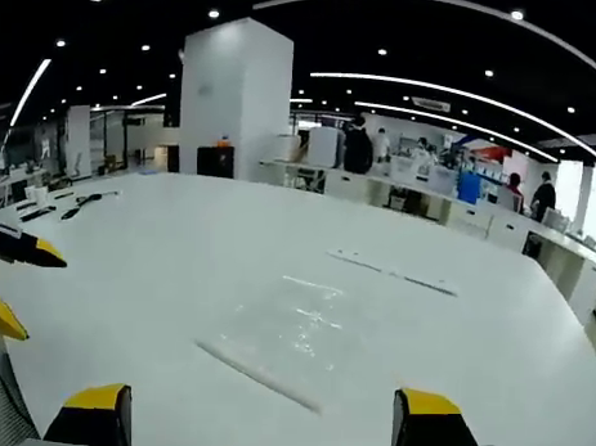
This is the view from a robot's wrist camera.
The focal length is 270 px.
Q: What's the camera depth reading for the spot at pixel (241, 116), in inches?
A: Roughly 112.7 inches.
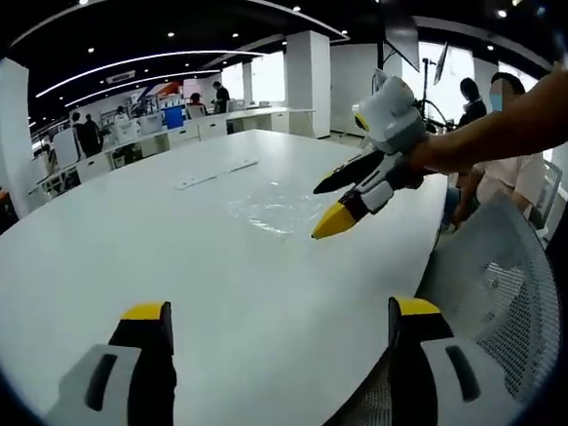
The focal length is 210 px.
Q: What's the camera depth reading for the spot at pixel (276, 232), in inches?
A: Roughly 14.4 inches.
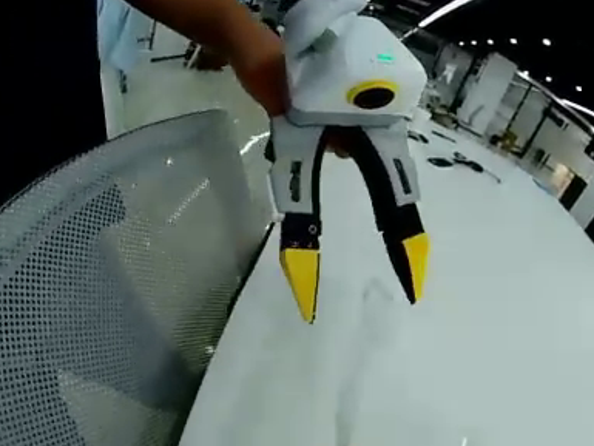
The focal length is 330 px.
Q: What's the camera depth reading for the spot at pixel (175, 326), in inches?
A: Roughly 10.0 inches.
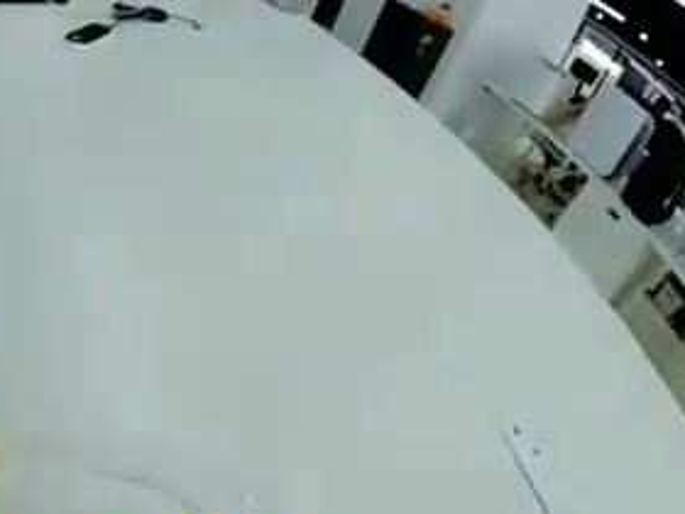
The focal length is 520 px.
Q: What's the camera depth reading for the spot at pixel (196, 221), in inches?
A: Roughly 20.5 inches.
